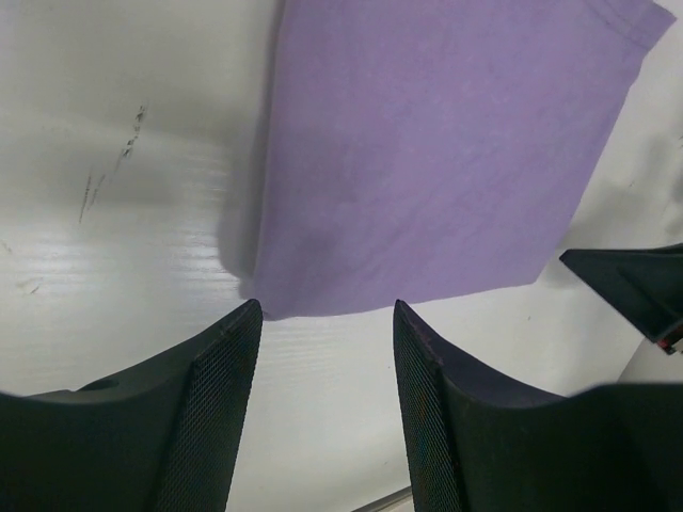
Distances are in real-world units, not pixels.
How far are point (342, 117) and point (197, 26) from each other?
0.220 feet

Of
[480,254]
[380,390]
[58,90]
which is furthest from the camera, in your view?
[380,390]

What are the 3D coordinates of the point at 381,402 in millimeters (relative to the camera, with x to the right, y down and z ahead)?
(31, 110, 321)

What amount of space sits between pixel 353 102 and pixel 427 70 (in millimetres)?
43

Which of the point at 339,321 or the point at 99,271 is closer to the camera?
the point at 99,271

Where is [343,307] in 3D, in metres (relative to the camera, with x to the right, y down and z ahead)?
(0.001, 0.026, 0.230)

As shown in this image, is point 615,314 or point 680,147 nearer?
point 680,147

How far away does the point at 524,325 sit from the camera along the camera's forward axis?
0.40 m

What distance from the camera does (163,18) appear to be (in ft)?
0.46

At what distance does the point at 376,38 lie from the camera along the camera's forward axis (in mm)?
179

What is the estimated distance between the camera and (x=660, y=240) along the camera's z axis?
20.31 inches

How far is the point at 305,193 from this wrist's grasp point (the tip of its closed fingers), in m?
0.06

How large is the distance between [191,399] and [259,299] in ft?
0.38

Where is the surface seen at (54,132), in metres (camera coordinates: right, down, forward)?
(-0.094, -0.042, 0.137)

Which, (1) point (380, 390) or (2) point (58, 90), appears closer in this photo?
(2) point (58, 90)

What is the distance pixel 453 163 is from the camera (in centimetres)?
23.1

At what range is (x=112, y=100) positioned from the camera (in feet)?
0.46

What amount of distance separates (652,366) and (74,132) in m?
0.85

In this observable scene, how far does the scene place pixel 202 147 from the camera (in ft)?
0.54

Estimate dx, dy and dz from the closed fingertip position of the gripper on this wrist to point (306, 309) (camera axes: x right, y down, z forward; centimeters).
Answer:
(-1.2, 0.9, 6.6)

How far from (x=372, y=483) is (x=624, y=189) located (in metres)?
0.36

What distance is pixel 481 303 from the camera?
0.34m

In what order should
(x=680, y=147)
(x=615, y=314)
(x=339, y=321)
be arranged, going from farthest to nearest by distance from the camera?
(x=615, y=314) → (x=680, y=147) → (x=339, y=321)

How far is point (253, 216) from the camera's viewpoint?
0.19 m

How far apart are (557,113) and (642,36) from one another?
87 millimetres

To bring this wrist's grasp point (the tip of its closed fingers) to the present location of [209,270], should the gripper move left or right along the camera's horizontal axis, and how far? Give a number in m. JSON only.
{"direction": "left", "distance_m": 0.054}

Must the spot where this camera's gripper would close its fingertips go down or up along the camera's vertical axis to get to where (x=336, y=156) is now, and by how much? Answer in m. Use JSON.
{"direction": "up", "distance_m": 0.064}
